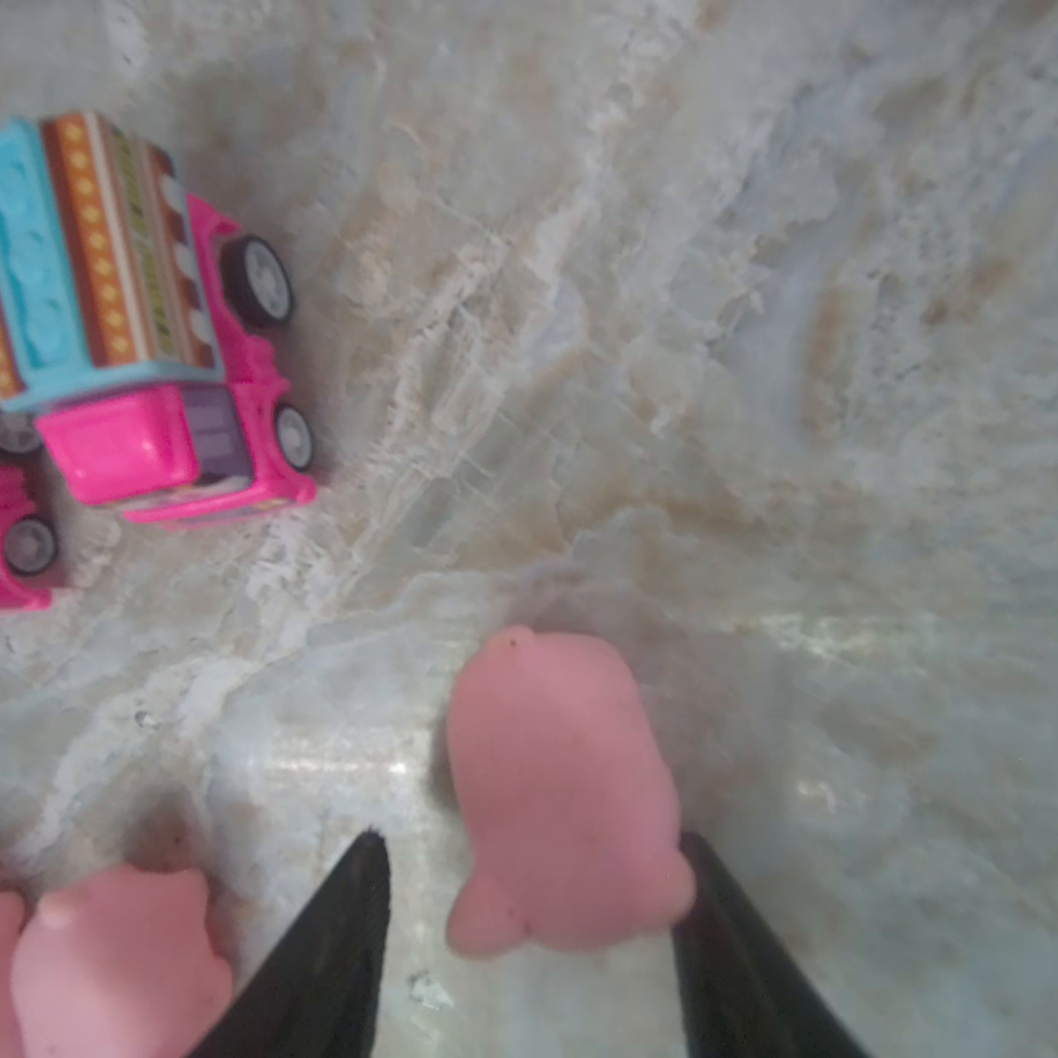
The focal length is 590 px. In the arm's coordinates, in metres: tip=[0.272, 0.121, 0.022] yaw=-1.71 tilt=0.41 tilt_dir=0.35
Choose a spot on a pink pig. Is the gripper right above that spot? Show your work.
Pink pig: at (123, 979)
Going straight down, the gripper lands at: (520, 867)
Error right in the picture ~ -0.068 m
Error up in the picture ~ -0.024 m
Picture right, in the arm's axes = (cos(yaw), sin(yaw)) = (cos(-1.71), sin(-1.71)) = (-0.139, -0.990)
Picture up, in the arm's axes = (-sin(yaw), cos(yaw)) = (0.990, -0.139)
Move = error right * picture right + error up * picture up = -0.068 * (-0.139, -0.990) + (-0.024) * (0.990, -0.139) = (-0.014, 0.071) m
New position = tip + move = (0.272, 0.121) + (-0.014, 0.071) = (0.258, 0.192) m
Length of the move = sqrt((-0.014)**2 + 0.071**2) = 0.072 m
Lined up (within 0.02 m)? 0.072 >= 0.02, so no
